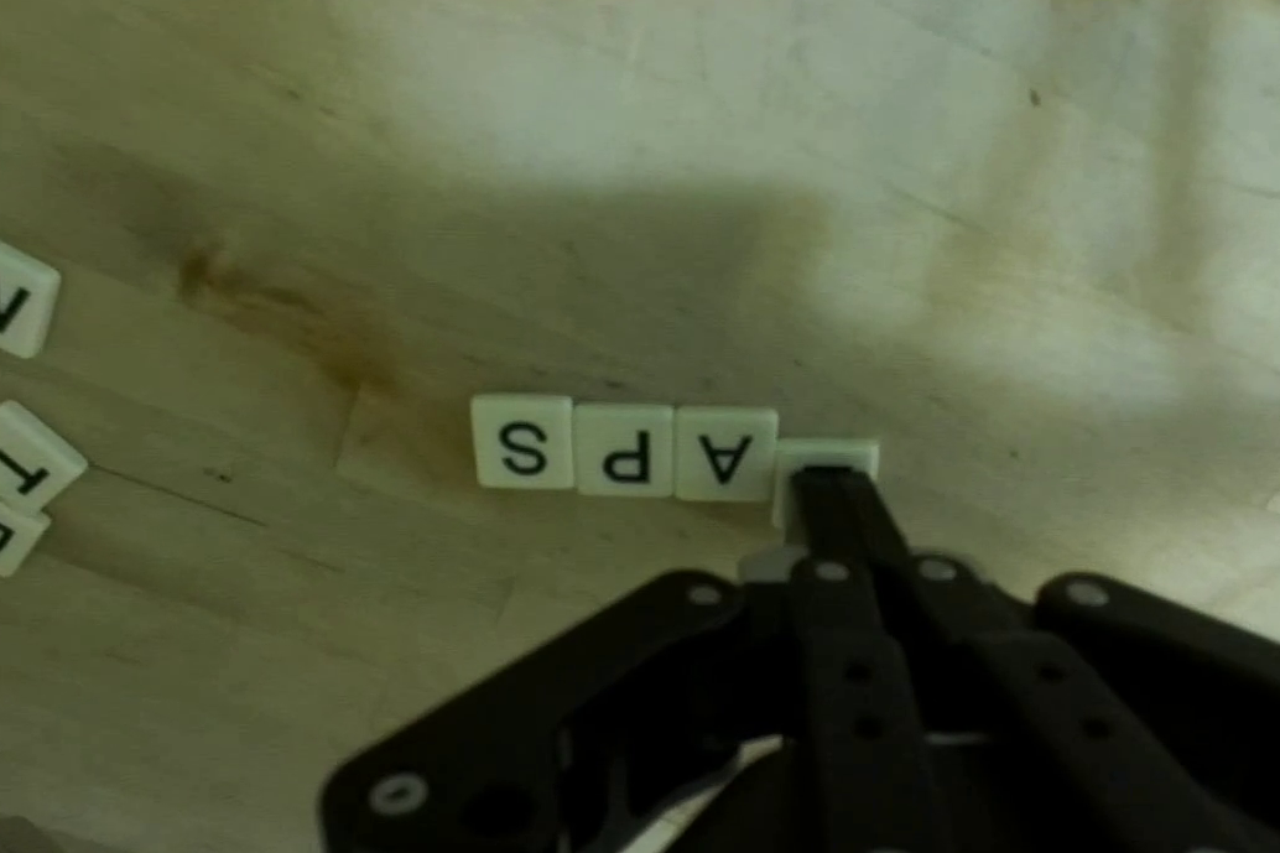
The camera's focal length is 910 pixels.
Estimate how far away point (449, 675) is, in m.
0.20
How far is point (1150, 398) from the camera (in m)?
0.16
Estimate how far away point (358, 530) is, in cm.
18.7
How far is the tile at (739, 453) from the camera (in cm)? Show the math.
Physical size: about 1.9 cm
Endpoints: (675, 453), (775, 453)
Size in pixels = 775 - 675 = 100 px
Depth = focal length * physical size / size in pixels = 910 * 1.9 / 100 = 17.3 cm
